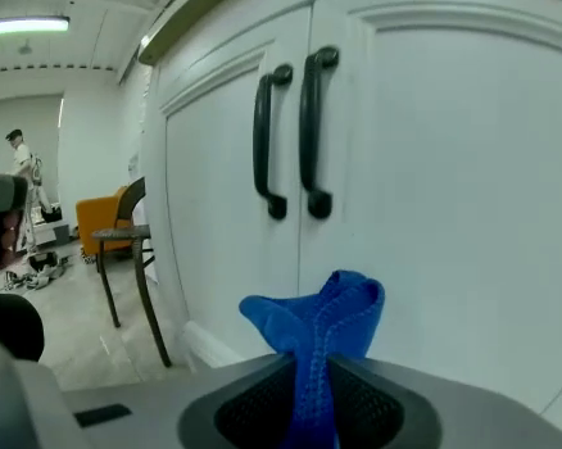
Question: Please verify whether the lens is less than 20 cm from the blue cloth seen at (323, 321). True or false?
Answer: true

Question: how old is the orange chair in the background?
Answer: can't tell from a photo

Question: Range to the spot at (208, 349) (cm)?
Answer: It's roughly 29.8 cm from the lens.

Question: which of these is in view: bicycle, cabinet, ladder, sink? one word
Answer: cabinet

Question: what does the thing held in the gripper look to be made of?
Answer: soft fabric

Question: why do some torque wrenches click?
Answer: The click tells you the set torque has been reached so you stop tightening.

